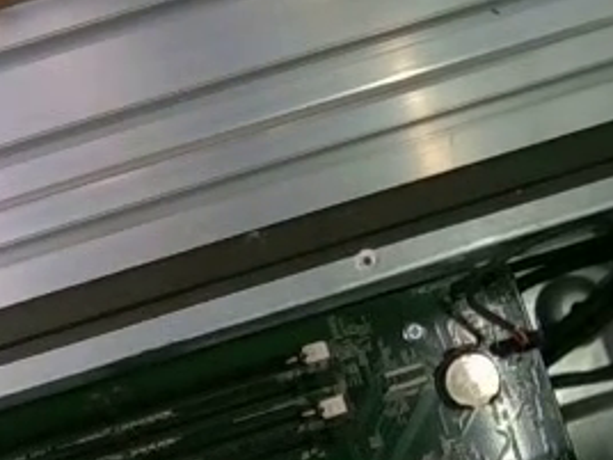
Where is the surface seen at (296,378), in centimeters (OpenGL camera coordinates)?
(-0.4, -5.6, -33.6)

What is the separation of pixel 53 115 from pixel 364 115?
12.9 cm

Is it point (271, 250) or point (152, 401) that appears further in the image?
point (152, 401)

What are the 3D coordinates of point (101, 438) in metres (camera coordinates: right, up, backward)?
(-0.077, -0.078, -0.327)

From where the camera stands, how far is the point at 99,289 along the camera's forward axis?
19.1 centimetres

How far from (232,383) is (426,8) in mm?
180

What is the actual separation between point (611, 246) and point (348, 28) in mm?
139

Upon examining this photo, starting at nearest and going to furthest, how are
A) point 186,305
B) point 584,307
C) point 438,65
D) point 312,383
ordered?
point 186,305
point 312,383
point 584,307
point 438,65

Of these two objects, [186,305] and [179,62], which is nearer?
[186,305]

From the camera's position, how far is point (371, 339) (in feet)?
1.141

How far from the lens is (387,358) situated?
347 mm

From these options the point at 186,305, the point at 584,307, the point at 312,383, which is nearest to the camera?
the point at 186,305

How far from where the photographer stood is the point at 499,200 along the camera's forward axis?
20.6 cm

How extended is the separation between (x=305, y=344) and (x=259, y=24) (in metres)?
0.143

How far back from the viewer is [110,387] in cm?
33.2

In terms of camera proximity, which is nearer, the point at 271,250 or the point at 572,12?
the point at 271,250

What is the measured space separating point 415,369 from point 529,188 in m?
0.153

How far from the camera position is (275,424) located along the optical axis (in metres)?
0.333

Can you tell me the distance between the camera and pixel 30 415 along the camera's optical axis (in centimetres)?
32.6

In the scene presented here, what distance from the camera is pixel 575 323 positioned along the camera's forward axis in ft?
1.206

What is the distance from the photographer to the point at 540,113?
396mm

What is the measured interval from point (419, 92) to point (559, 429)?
0.147m

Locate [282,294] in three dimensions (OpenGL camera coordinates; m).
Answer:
(-0.005, -0.014, -0.197)
